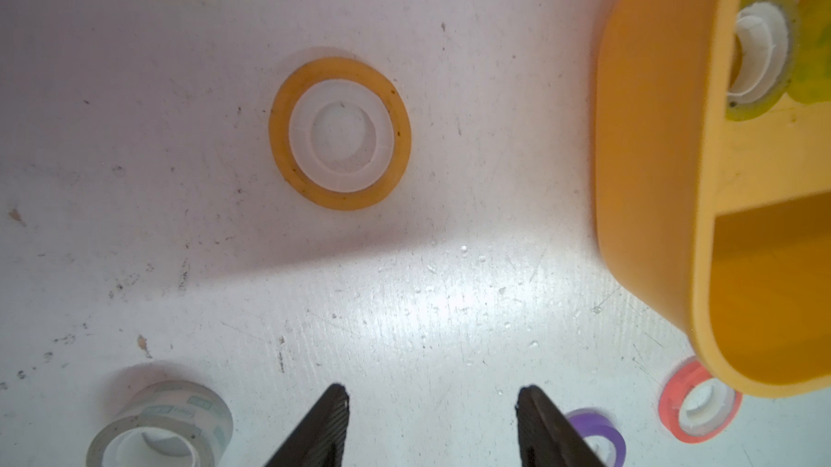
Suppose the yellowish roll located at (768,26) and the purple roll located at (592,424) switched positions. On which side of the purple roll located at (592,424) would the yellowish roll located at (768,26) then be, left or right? Left
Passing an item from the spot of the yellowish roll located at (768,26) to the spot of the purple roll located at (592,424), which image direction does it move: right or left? Left
